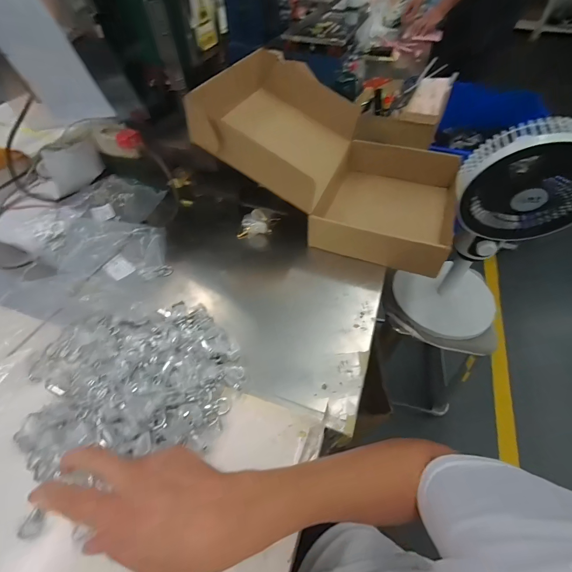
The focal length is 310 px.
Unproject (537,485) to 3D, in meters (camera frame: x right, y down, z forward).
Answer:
(0.216, 0.171, 0.266)

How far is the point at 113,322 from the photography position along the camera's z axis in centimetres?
52.1

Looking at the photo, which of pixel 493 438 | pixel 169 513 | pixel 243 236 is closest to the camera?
pixel 169 513

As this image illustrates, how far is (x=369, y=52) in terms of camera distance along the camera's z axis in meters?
1.395

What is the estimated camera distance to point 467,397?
3.803 feet

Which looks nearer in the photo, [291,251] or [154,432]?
[154,432]

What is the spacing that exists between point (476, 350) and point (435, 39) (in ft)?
5.238

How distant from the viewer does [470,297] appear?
85.9 centimetres

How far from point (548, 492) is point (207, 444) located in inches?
14.22

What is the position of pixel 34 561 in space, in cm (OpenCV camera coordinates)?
(-28.8, 31.5, 35.4)

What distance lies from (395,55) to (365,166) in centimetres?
97.9

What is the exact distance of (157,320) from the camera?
54.7cm

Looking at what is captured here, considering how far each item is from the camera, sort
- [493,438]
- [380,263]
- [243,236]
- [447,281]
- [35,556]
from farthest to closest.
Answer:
[493,438]
[447,281]
[243,236]
[380,263]
[35,556]

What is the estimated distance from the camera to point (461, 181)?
583 mm

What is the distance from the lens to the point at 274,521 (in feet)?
0.868

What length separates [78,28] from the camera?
1.667ft

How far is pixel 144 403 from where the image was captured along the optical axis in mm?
399

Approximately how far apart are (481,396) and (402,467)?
1.039 meters

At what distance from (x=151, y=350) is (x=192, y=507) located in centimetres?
26.8

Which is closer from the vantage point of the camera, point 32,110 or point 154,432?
point 154,432

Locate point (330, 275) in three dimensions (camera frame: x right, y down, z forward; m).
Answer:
(0.097, -0.023, 0.671)

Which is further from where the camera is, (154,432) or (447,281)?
(447,281)

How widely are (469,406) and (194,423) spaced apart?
3.696 ft
